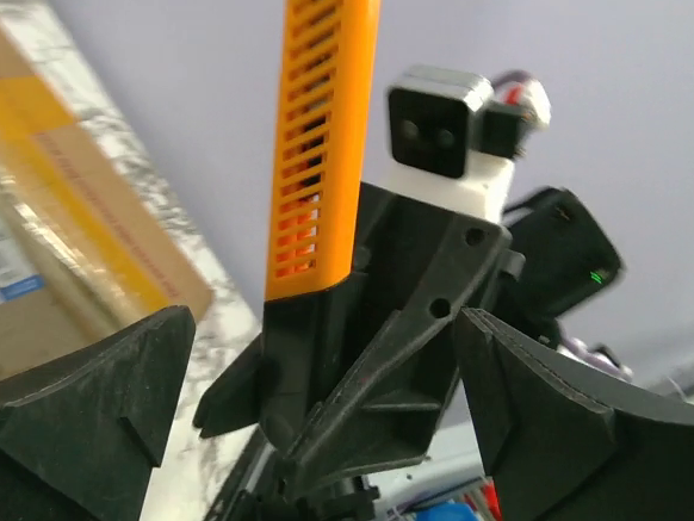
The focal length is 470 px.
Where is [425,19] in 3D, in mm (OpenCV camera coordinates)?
(111, -342, 660)

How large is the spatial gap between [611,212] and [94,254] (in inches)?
26.97

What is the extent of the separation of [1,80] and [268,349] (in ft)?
1.070

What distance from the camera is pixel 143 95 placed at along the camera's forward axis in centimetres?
74.1

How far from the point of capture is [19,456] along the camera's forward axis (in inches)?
2.82

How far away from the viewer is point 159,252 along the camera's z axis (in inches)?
15.14

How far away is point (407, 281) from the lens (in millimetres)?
199

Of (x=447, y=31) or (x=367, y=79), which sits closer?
(x=367, y=79)

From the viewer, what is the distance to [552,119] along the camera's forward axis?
26.55 inches

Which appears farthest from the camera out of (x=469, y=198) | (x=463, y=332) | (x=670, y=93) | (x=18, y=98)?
(x=670, y=93)

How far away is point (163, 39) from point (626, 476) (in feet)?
2.681

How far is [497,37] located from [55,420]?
71.8cm

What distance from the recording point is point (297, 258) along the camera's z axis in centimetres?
13.2

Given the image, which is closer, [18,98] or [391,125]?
[391,125]

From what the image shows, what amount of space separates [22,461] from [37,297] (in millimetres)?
281

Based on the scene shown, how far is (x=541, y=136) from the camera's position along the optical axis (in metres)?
0.681

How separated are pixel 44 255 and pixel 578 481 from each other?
12.67 inches

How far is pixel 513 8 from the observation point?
0.643 metres

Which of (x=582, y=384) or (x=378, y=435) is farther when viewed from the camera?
(x=378, y=435)

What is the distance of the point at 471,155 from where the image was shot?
208 millimetres

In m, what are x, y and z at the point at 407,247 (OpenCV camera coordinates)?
(0.026, -0.006, 0.203)

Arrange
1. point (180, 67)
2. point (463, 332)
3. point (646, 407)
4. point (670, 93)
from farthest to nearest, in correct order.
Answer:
point (180, 67) → point (670, 93) → point (463, 332) → point (646, 407)

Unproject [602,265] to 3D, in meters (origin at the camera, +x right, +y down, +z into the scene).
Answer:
(0.133, 0.003, 0.243)
